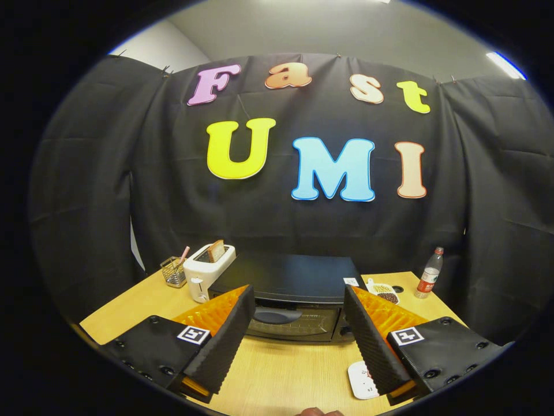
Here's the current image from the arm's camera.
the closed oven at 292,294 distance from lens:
0.311 metres
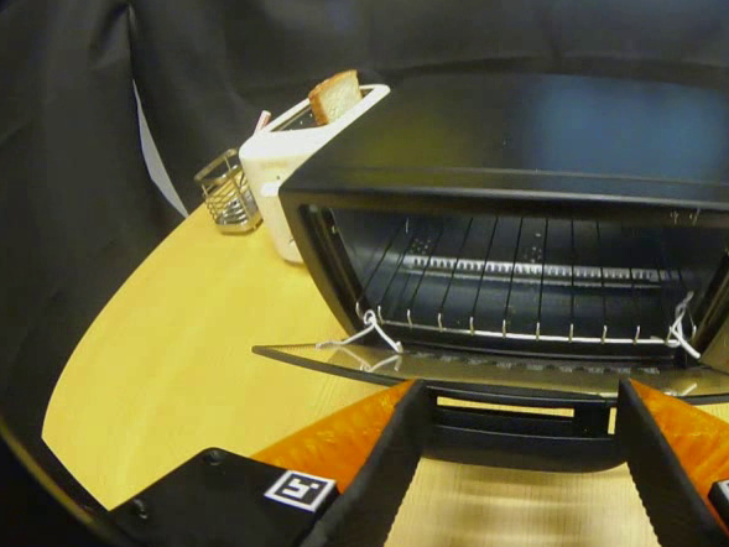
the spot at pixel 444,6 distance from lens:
0.464 metres
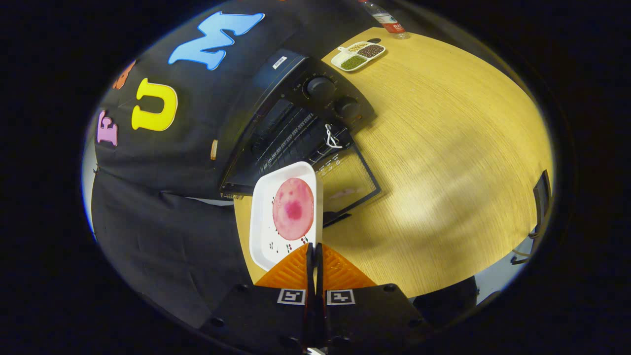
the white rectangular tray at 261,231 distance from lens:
0.217 metres
